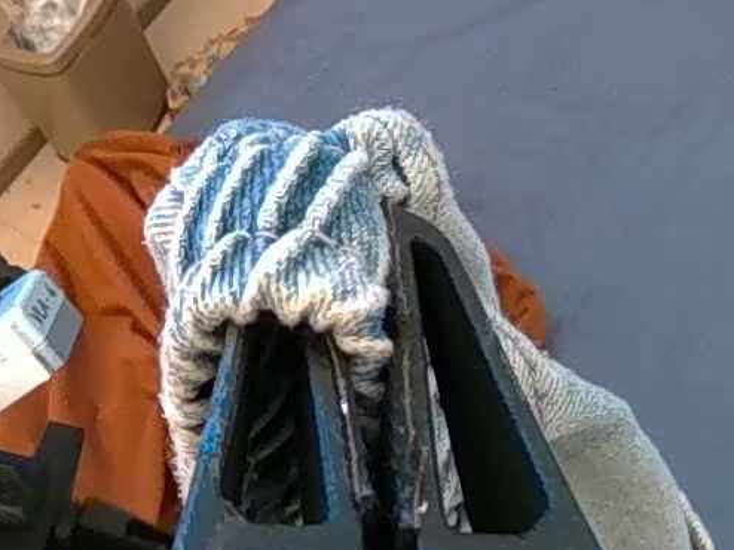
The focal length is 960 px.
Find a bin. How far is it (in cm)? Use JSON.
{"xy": [91, 83], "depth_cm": 166.1}
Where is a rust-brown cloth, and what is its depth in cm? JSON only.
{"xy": [98, 396], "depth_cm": 79.1}
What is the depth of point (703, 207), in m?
0.79
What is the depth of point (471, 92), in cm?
91.2
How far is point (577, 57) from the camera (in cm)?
91.1
